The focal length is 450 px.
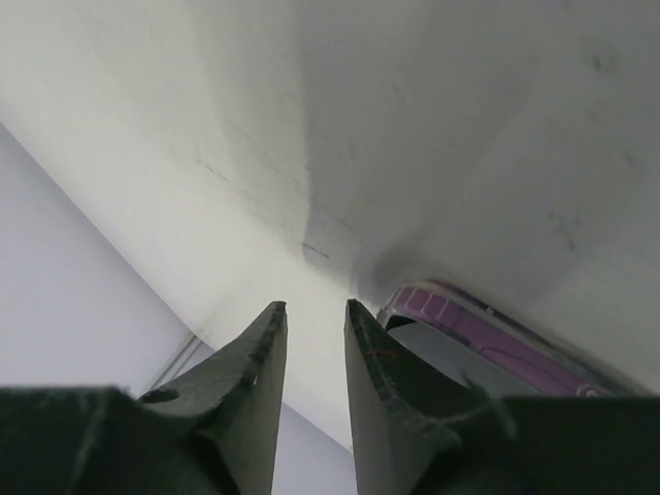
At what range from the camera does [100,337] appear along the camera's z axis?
665mm

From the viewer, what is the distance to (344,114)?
0.277ft

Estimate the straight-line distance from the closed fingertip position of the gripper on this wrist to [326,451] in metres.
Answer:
0.84

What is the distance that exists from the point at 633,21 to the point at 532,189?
1.14 inches

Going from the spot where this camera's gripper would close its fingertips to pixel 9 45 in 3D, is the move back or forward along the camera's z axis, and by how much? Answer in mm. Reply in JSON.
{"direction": "forward", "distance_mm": 29}

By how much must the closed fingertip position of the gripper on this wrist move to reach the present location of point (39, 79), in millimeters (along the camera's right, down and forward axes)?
(-122, -92, 41)

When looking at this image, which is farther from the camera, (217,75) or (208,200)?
(208,200)

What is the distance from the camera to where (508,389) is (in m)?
0.11

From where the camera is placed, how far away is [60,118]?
21.9 centimetres

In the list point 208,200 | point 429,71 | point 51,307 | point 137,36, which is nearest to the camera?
point 429,71

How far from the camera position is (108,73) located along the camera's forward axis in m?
0.14

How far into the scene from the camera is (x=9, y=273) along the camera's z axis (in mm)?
461

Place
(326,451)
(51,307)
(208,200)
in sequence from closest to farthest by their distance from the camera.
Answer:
(208,200), (51,307), (326,451)

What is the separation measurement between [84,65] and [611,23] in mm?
153

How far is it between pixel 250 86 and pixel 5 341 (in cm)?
56.8

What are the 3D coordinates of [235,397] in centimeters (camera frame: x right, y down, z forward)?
(-1.5, 2.3, 6.8)

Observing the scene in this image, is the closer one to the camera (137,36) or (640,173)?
(640,173)

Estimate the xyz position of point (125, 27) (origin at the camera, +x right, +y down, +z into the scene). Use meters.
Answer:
(-0.051, -0.055, 0.110)

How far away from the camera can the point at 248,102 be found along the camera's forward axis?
102 mm

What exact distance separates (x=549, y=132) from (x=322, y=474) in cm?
93.9

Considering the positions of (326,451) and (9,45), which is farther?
(326,451)

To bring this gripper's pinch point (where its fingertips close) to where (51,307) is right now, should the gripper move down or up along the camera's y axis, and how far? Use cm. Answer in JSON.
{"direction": "down", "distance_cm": 5.6}

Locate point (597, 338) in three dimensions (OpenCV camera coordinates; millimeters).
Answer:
(55, 19, 91)

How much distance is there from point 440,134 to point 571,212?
0.02 meters

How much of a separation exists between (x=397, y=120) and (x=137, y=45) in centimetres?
7.7

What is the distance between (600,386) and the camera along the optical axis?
9.9 centimetres

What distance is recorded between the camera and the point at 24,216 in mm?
434
